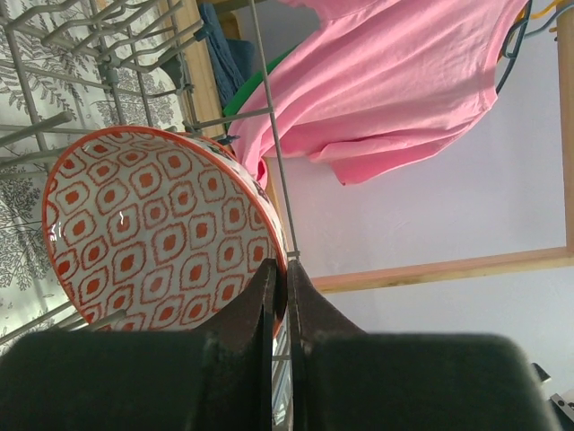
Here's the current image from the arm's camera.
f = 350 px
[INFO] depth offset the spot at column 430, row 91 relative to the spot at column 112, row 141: 0.42 m
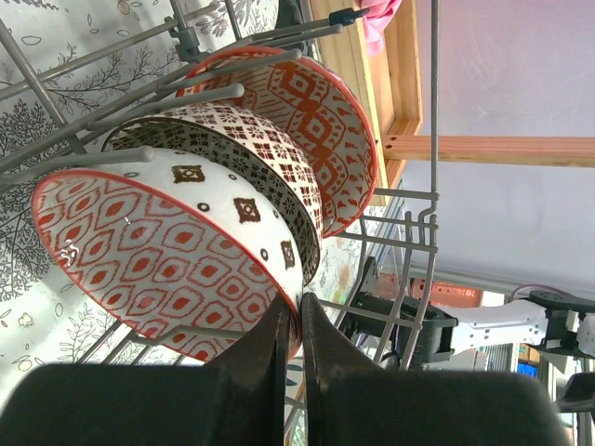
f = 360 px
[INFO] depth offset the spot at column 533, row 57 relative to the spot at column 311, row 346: 0.43 m
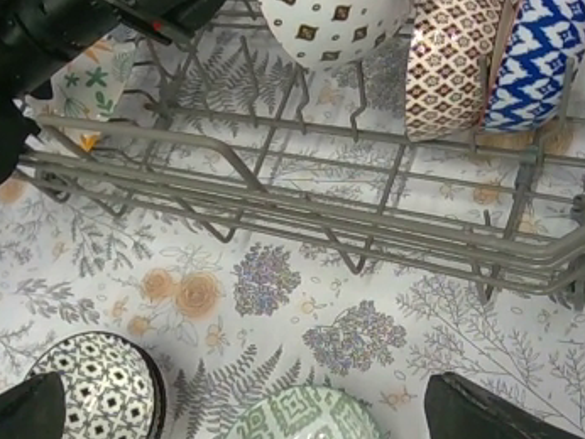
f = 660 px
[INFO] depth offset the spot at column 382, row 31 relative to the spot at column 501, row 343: -0.06 m
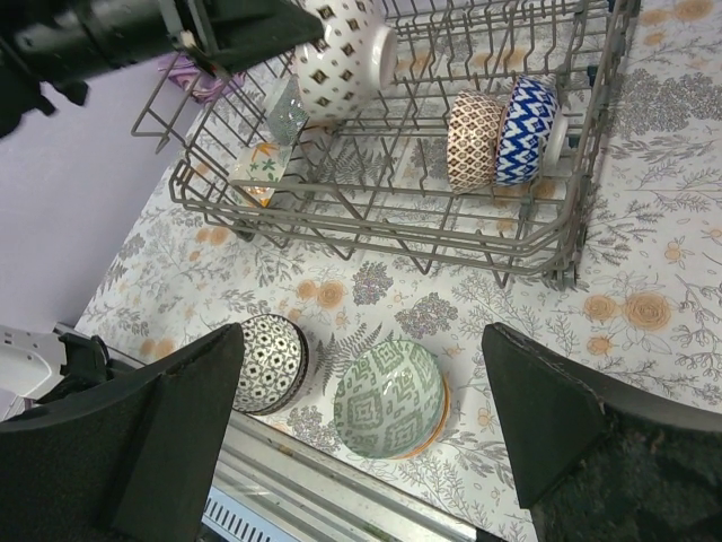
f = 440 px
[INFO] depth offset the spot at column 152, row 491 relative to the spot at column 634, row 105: -0.43 m
